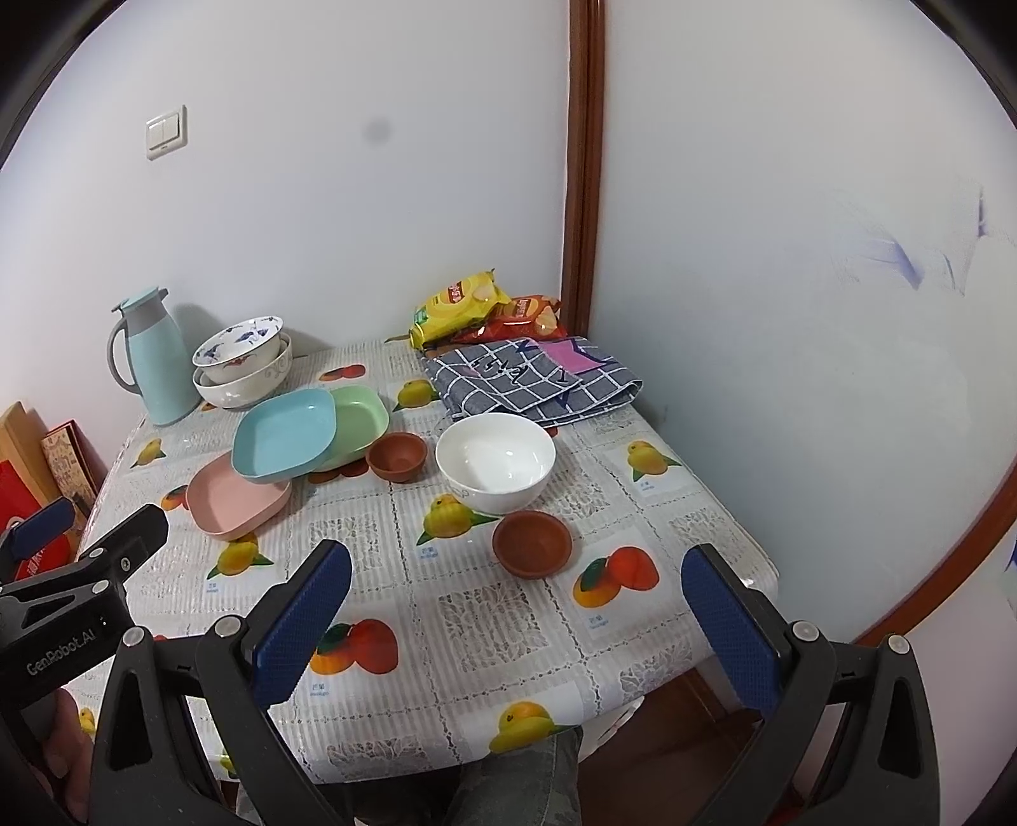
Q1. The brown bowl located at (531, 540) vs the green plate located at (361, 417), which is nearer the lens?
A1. The brown bowl is the nearer one.

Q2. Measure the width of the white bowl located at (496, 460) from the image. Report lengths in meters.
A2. It's about 0.118m across.

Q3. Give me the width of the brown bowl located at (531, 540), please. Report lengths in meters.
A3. Close to 0.073m.

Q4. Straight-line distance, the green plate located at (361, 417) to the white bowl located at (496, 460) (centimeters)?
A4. Straight line: 21.7cm.

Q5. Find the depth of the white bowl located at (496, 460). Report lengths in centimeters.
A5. I'd estimate 44.8cm.

